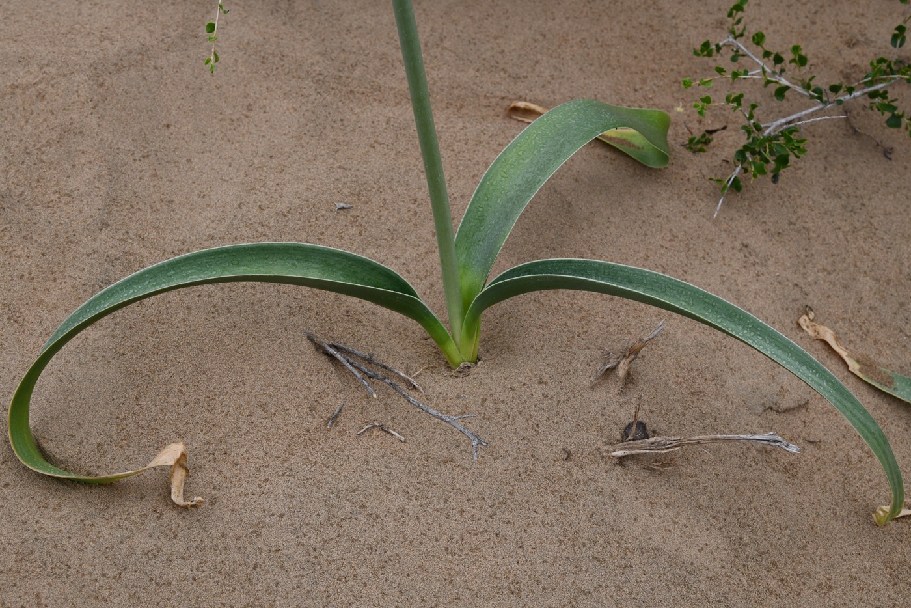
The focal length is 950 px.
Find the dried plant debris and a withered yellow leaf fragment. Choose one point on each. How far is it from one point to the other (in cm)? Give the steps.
Dried plant debris: pixel (692, 441), depth ≈ 58.3 cm
Withered yellow leaf fragment: pixel (177, 472), depth ≈ 57.1 cm
Gap in the image plane ≈ 31.3 cm
Depth gap = 58.3 − 57.1 = 1.2 cm
Straight-line distance = √(gap in the image plane² + depth gap²) = √(31.3² + 1.2²) = 31.3 cm
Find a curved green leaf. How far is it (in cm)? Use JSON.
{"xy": [224, 271], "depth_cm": 54.7}
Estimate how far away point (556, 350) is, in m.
0.651
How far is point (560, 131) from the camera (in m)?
0.653
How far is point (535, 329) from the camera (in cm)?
66.4
